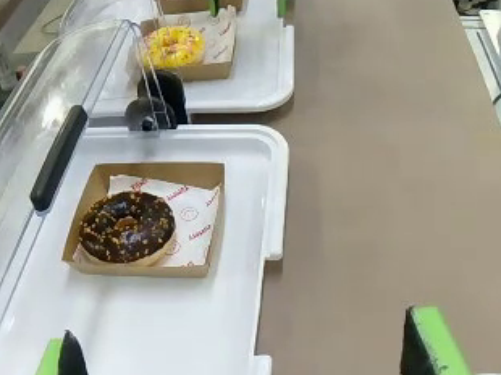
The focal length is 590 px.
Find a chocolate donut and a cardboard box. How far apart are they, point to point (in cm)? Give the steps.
Chocolate donut: pixel (130, 228), depth ≈ 55.3 cm
Cardboard box: pixel (197, 173), depth ≈ 60.4 cm
Offset in the image plane ≈ 8.3 cm
Depth offset = 60.4 - 55.3 = 5.1 cm
Straight-line distance = √(offset in the image plane² + depth offset²) = √(8.3² + 5.1²) = 9.7 cm
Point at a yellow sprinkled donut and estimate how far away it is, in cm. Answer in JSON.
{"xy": [172, 47], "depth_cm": 77.3}
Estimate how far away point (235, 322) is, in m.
0.490
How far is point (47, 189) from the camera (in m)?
0.359
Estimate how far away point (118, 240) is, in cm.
54.3
